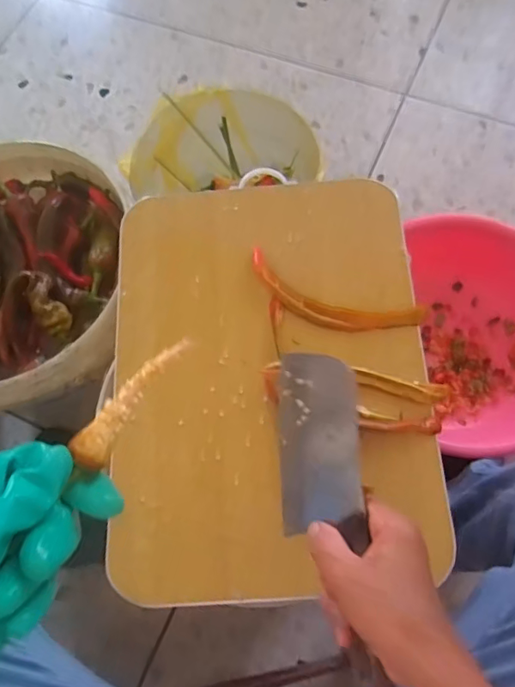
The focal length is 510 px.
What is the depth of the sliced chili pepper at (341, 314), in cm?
49.4
